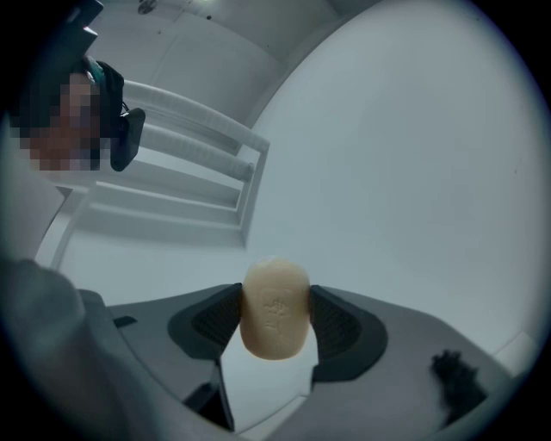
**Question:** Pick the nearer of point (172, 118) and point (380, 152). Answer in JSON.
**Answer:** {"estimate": "point (380, 152)"}

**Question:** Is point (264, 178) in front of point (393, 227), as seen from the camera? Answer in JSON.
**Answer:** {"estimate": false}

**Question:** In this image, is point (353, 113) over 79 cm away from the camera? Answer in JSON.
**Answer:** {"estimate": false}

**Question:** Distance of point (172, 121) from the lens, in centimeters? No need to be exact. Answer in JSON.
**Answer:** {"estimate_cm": 147}

